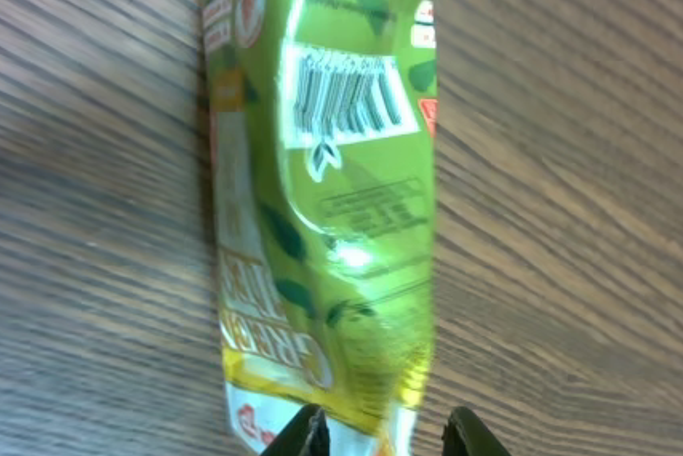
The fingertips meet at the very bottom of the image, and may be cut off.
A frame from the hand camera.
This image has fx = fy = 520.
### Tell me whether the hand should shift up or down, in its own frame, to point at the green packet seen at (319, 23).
Up.

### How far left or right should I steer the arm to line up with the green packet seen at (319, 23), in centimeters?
1.2 cm left.

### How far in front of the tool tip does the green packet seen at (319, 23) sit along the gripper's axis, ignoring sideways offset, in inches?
Approximately 1.3 in.

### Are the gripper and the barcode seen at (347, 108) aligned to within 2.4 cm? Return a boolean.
False

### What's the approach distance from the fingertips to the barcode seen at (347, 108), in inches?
Approximately 1.2 in.

